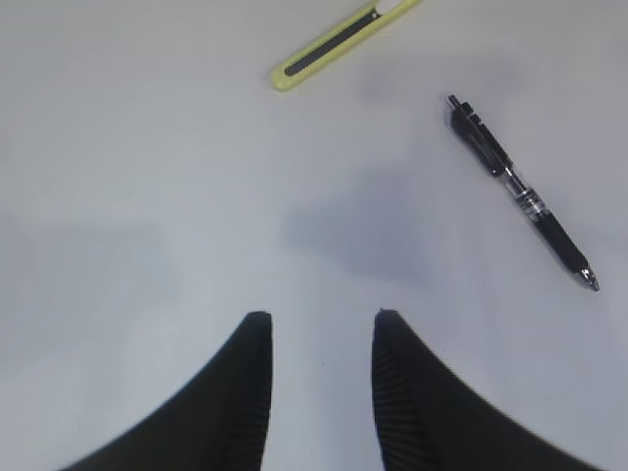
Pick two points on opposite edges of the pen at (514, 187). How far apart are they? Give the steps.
Actual size ≈ 14.3 cm
Endpoints: (449, 101), (591, 288)
Apparent size = √((591 - 449)² + (288 - 101)²) = 235 px
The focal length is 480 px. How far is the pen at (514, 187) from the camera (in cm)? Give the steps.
Distance = focal length × actual size / apparent size = 480 × 14.3 / 235 = 29.2 cm
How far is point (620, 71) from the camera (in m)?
0.328
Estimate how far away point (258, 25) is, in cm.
30.6
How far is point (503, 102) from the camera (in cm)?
31.5
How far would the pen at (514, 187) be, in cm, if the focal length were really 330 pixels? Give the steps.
Distance = focal length × actual size / apparent size = 330 × 14.3 / 235 = 20.1 cm
